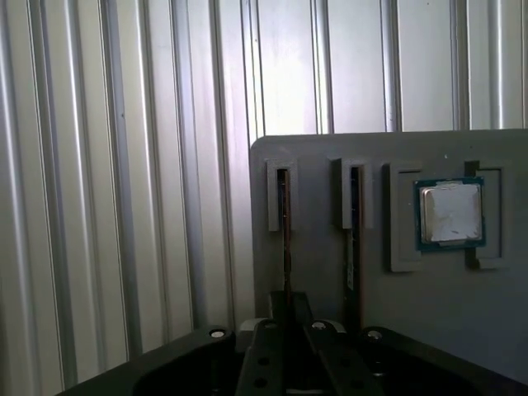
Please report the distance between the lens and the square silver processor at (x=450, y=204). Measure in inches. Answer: 6.6 in
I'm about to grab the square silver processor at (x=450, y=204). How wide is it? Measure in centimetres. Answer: 3.2 cm
